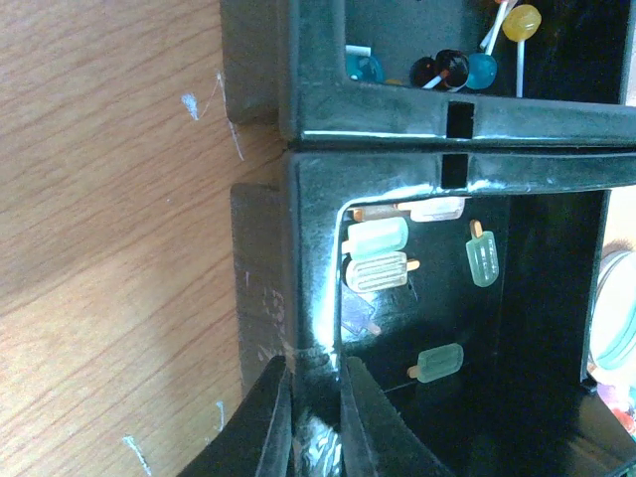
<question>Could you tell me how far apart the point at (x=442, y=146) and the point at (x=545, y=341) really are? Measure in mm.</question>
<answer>The distance is about 160 millimeters.</answer>
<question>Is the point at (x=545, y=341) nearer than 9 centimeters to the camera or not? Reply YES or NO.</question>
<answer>NO</answer>
